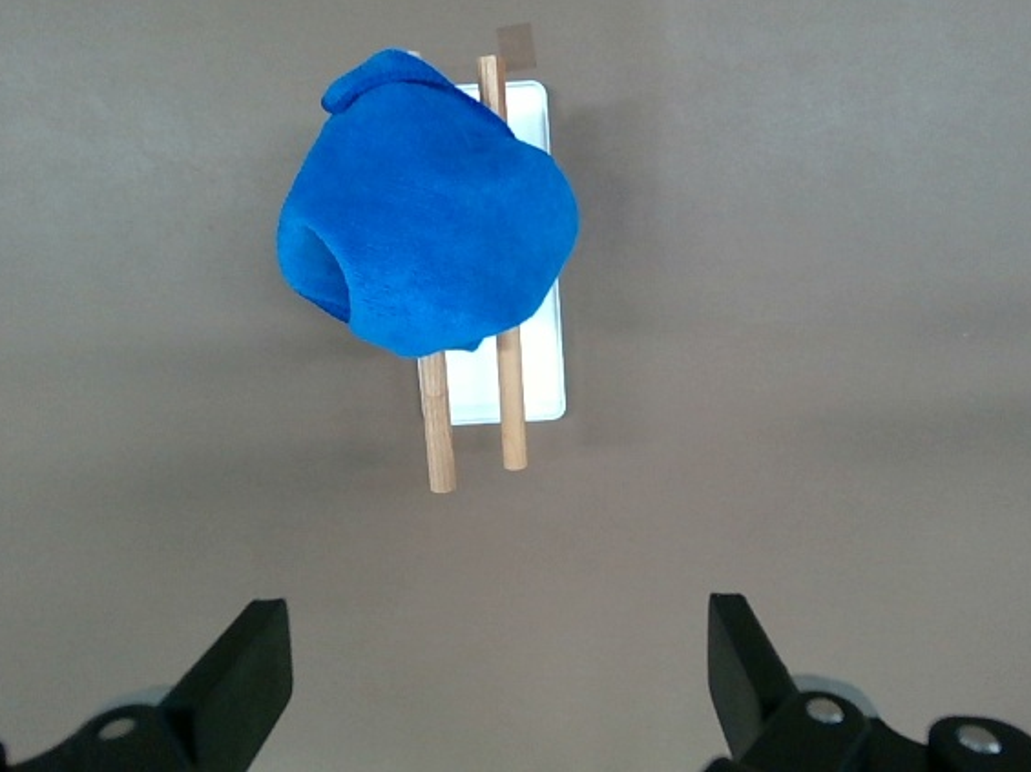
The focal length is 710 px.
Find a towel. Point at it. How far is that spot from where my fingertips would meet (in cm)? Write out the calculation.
Where the fingertips would meet: at (503, 609), depth ≈ 16.4 cm
Towel: at (424, 232), depth ≈ 33.3 cm
Ahead = object depth − fingertip depth = 33.3 − 16.4 = 16.9 cm
Right of the fingertips ≈ -4.8 cm
Down from the fingertips ≈ -11.4 cm
Total distance = √(ahead² + right² + down²) = √(16.9² + (-4.8)² + (-11.4)²) = 20.9 cm
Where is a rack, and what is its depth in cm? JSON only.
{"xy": [438, 435], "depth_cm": 40.0}
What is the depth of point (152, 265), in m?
0.510
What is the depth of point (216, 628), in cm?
56.3
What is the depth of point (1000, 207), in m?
0.502
